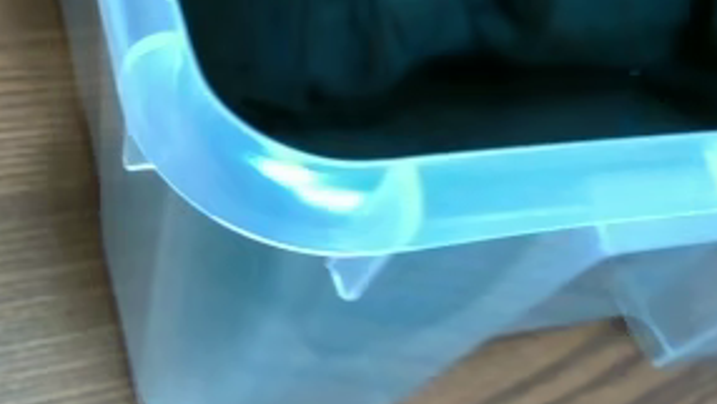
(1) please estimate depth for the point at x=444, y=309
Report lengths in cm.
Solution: approx. 16.7 centimeters
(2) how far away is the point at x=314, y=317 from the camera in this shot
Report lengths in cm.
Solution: approx. 15.2 centimeters
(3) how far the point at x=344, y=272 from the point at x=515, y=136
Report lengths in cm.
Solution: approx. 7.1 centimeters
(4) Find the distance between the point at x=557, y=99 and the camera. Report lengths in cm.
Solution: approx. 18.6 centimeters
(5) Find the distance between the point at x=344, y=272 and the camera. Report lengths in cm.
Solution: approx. 12.3 centimeters
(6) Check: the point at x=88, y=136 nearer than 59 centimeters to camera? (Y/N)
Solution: Y
